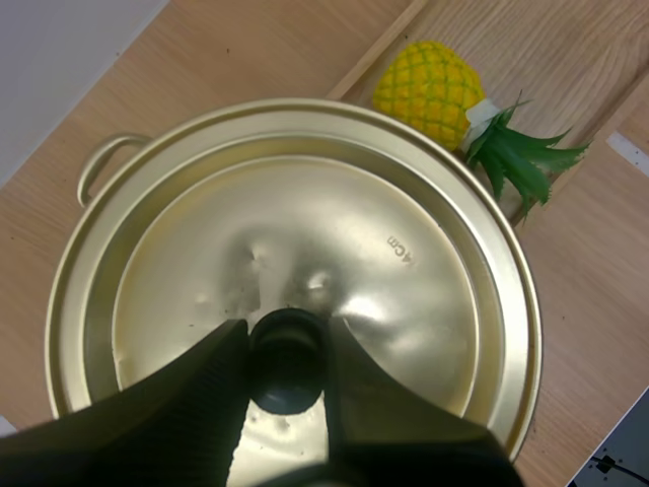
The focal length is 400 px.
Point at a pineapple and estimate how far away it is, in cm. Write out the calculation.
Position in the image: (429, 88)
Edges: (390, 66), (545, 174)
Apparent size = √((545 - 390)² + (174 - 66)²) = 189 px
True size ≈ 11.1 cm
Distance from the camera = focal length × true size / apparent size = 400 × 11.1 / 189 = 23.5 cm
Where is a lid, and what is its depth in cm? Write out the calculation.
Position in the image: (322, 208)
Edges: (68, 246), (534, 290)
Apparent size = √((534 - 68)² + (290 - 246)²) = 468 px
True size ≈ 16.2 cm
Distance from the camera = focal length × true size / apparent size = 400 × 16.2 / 468 = 13.8 cm
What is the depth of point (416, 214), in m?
0.142
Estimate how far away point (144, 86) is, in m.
0.295
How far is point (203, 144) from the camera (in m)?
0.138
